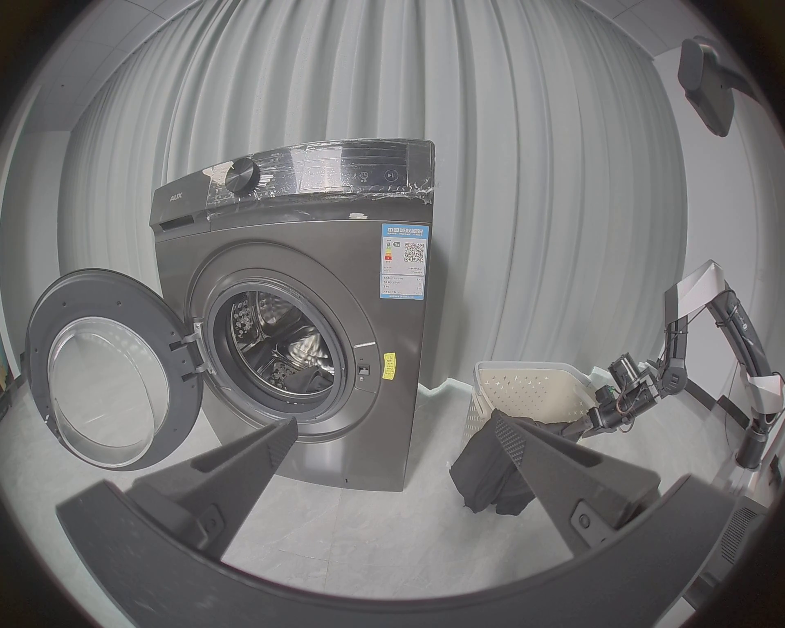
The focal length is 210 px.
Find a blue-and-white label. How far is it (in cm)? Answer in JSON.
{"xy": [404, 263], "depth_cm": 30.3}
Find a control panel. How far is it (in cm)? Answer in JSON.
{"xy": [344, 173], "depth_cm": 25.9}
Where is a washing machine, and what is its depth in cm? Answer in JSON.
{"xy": [319, 458], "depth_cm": 46.5}
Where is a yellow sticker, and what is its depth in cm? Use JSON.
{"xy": [390, 364], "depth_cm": 36.1}
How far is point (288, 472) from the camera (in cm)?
50.9
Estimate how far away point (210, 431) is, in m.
0.612
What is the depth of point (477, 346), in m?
0.963
